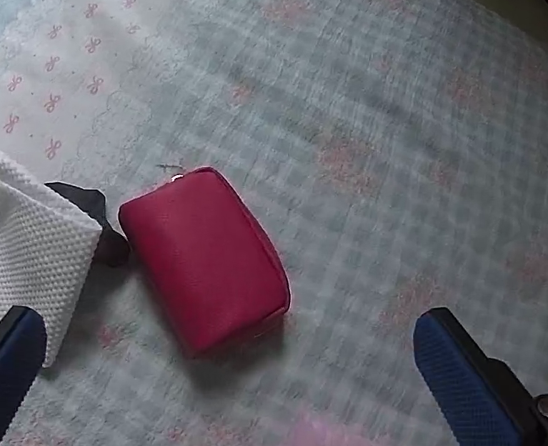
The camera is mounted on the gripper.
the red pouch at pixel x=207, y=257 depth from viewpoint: 0.24 m.
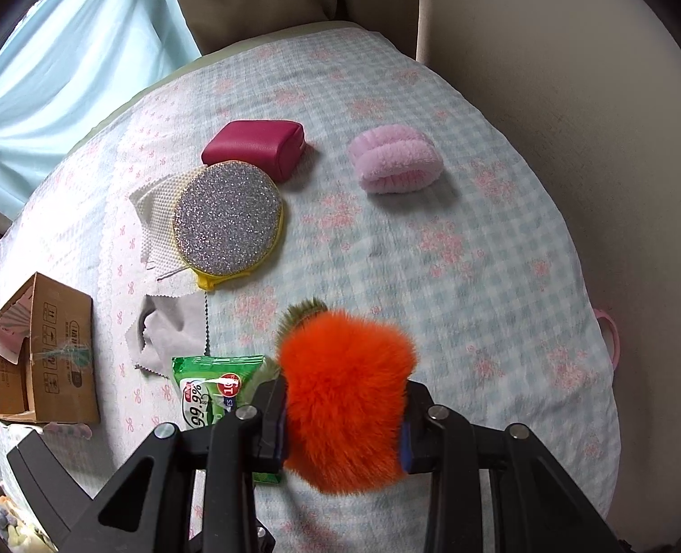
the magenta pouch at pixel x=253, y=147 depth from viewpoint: 0.24 m.
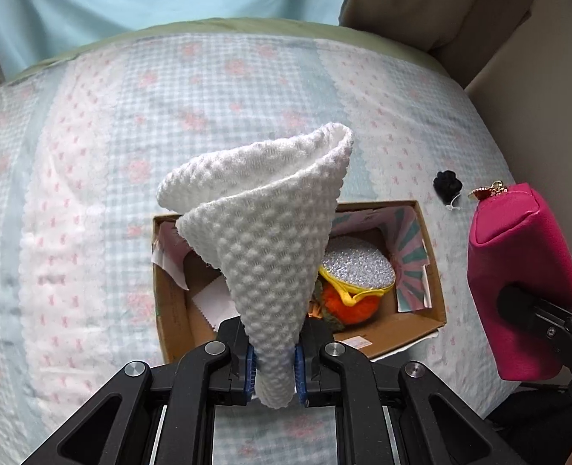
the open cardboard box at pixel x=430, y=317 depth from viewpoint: 0.30 m.
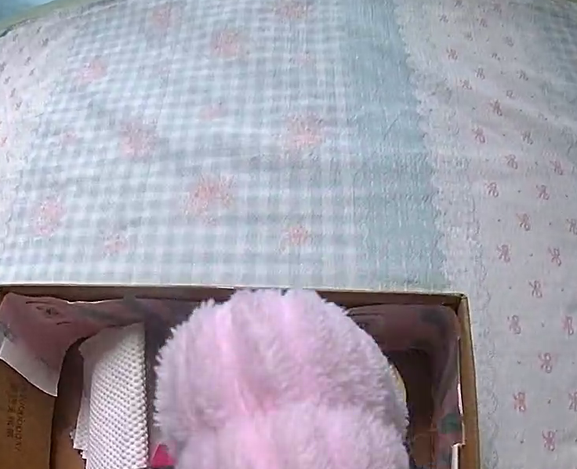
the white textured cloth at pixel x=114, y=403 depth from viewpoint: 0.29 m.
